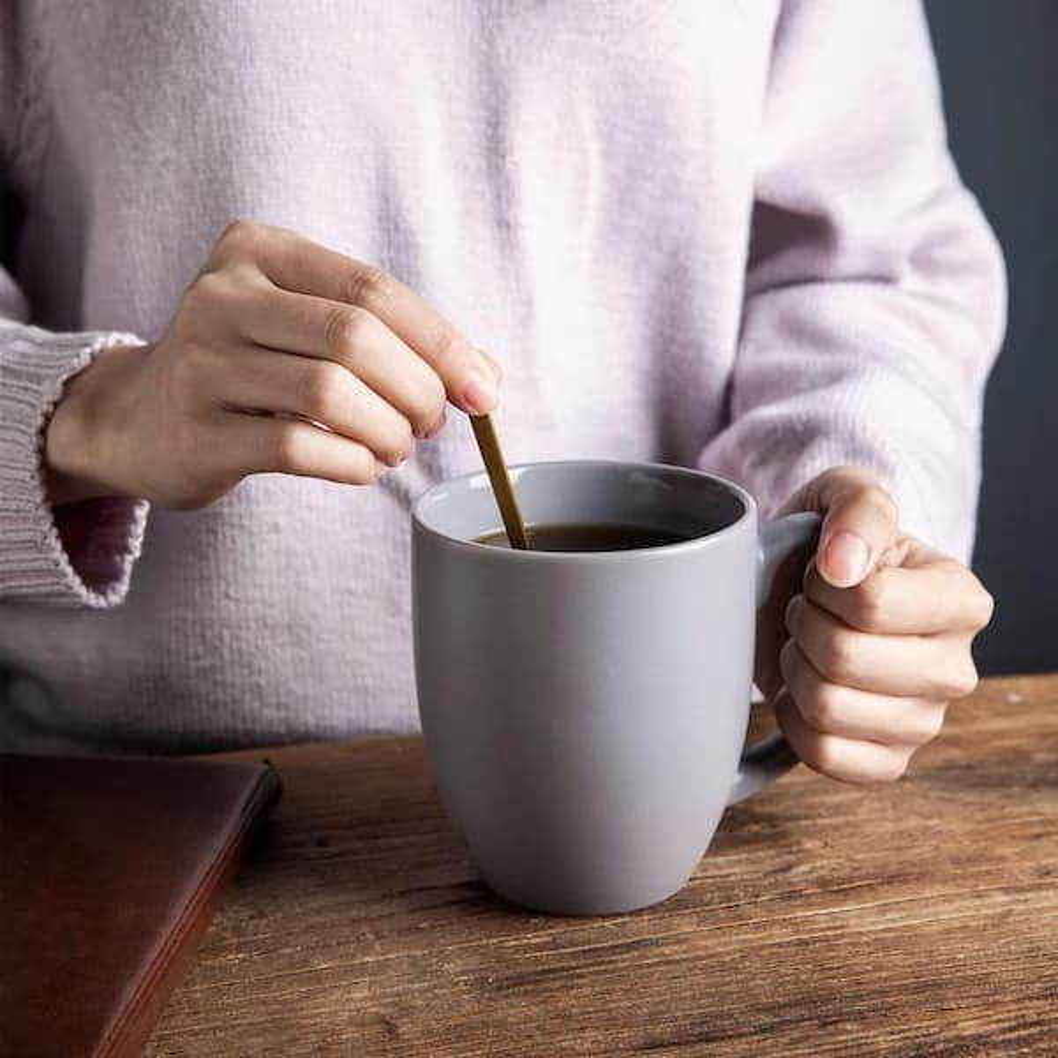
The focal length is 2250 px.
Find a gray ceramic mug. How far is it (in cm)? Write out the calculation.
Location: (593, 678)
Opposite edges: (572, 914), (614, 462)
Apparent size = sqrt((614 - 572)^2 + (914 - 462)^2) = 454 px
True size ≈ 11.7 cm
Distance from the camera = focal length * true size / apparent size = 2250 * 11.7 / 454 = 58.0 cm
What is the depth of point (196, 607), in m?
0.779
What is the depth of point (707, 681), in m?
0.578
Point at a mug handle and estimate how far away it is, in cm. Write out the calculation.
Location: (767, 566)
Opposite edges: (753, 792), (789, 517)
Apparent size = sqrt((789 - 753)^2 + (792 - 517)^2) = 277 px
True size ≈ 7.8 cm
Distance from the camera = focal length * true size / apparent size = 2250 * 7.8 / 277 = 63.4 cm
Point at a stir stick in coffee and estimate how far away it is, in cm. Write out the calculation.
Location: (499, 480)
Opposite edges: (478, 415), (522, 549)
Apparent size = sqrt((522 - 478)^2 + (549 - 415)^2) = 141 px
True size ≈ 3.7 cm
Distance from the camera = focal length * true size / apparent size = 2250 * 3.7 / 141 = 59.0 cm
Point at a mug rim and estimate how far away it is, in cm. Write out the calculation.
Location: (581, 558)
Opposite edges: (411, 519), (753, 508)
Apparent size = sqrt((753 - 411)^2 + (519 - 508)^2) = 342 px
True size ≈ 8.6 cm
Distance from the camera = focal length * true size / apparent size = 2250 * 8.6 / 342 = 56.6 cm
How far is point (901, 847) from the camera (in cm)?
63.1
